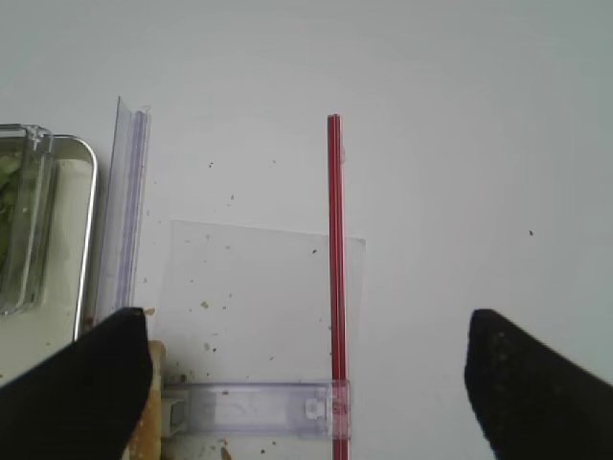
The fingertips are 239 mm off the work surface.
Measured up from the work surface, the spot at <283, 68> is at 0 mm.
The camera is 363 mm above the work surface.
